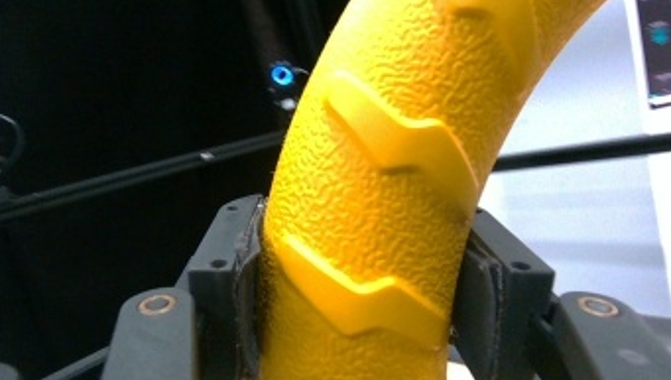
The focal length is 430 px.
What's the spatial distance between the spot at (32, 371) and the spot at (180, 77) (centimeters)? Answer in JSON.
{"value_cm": 89.5}
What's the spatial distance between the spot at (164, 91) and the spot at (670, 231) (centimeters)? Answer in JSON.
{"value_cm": 169.5}
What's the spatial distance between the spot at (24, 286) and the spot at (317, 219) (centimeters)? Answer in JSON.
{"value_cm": 125.1}
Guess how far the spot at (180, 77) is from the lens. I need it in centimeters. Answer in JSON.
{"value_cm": 128.8}
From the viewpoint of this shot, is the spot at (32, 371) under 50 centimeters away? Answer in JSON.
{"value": false}
